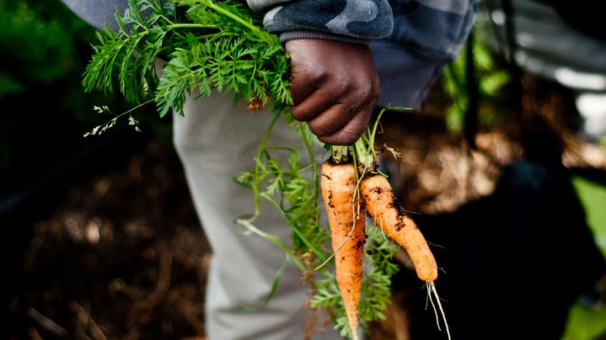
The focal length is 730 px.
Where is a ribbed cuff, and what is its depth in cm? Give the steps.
Position in the image: (319, 36)
Opposite edges: (280, 34), (370, 41)
Apparent size = sqrt((370 - 280)**2 + (41 - 34)**2) = 90 px
Physical size ~ 7.6 cm
Distance = focal length * physical size / apparent size = 730 * 7.6 / 90 = 61.6 cm
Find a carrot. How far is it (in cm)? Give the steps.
Position in the image: (402, 233)
Opposite edges: (368, 175), (450, 337)
Apparent size = sqrt((450 - 368)**2 + (337 - 175)**2) = 182 px
Physical size ~ 18.1 cm
Distance = focal length * physical size / apparent size = 730 * 18.1 / 182 = 72.6 cm
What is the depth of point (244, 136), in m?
0.828
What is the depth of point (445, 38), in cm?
75.3
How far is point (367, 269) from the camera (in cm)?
77.7
